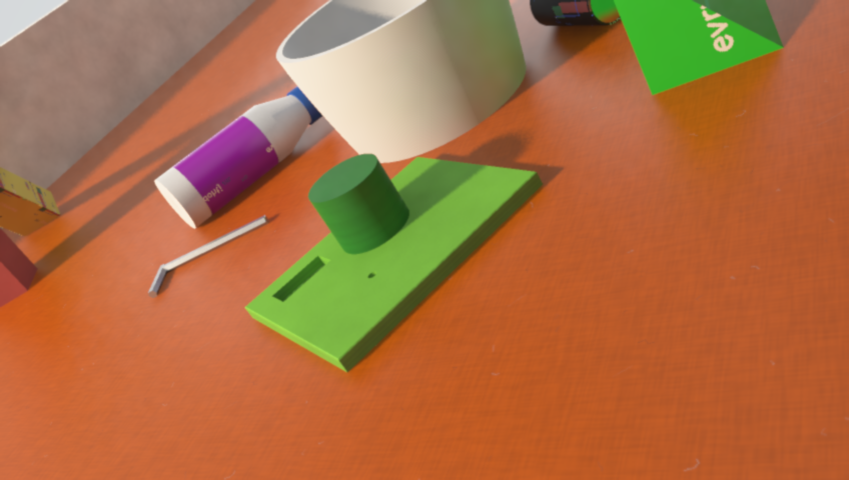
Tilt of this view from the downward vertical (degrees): 63
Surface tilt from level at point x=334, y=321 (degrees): 0
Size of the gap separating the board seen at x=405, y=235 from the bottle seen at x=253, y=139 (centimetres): 16
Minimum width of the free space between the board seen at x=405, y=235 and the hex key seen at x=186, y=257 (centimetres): 9
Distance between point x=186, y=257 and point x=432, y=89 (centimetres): 21
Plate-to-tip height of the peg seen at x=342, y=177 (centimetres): 3
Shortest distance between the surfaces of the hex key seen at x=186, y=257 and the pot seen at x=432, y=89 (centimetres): 7
